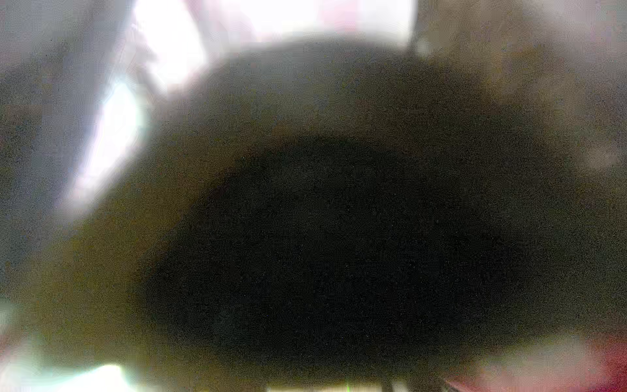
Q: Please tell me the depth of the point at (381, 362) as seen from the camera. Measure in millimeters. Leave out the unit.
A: 67
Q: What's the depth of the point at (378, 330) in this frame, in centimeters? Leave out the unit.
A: 11.2
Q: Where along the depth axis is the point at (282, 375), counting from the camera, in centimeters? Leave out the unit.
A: 9.9
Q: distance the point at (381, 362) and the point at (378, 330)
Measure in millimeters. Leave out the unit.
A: 49
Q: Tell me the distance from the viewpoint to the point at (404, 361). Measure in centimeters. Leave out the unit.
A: 10.0
